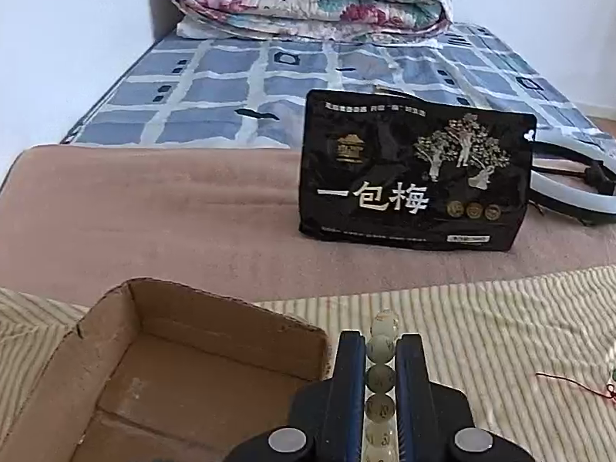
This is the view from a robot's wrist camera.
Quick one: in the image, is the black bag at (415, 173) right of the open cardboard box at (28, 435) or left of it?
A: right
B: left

A

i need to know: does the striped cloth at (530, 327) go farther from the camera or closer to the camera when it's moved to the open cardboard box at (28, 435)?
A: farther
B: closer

B

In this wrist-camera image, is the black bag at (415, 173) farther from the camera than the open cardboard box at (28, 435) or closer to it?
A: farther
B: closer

A

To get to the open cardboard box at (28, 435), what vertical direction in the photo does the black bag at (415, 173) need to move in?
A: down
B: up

A

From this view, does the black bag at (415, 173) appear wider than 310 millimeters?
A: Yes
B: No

B

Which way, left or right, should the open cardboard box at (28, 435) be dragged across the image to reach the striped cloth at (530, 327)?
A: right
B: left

A

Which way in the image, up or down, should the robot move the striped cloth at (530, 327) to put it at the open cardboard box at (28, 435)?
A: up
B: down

B

